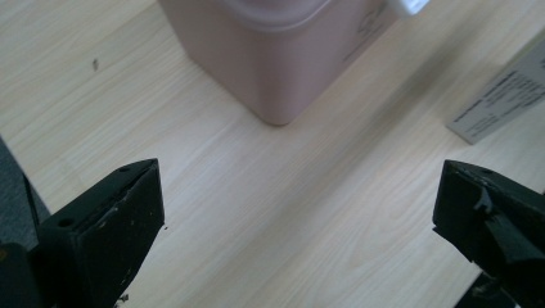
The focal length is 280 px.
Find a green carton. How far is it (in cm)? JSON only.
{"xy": [508, 95], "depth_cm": 18.9}
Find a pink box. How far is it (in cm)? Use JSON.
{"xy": [276, 58], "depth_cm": 15.9}
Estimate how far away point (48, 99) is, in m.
0.282
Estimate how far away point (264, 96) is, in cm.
21.1
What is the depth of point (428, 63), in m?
0.271
